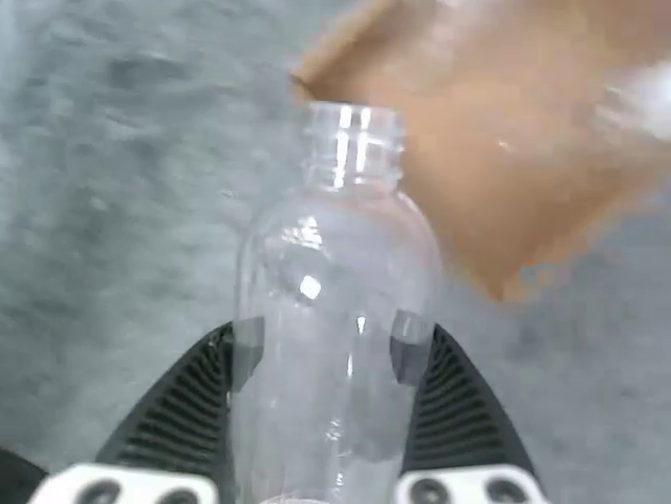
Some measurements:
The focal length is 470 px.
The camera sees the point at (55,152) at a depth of 24.8 centimetres.
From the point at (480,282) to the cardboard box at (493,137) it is 8.3 centimetres.
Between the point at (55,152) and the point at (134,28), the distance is 7.6 centimetres.
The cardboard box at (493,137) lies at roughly 27.0 centimetres from the camera.
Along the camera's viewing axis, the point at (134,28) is 24.0 centimetres out.
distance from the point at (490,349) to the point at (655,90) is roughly 16.8 centimetres
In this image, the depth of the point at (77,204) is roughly 25.2 centimetres.
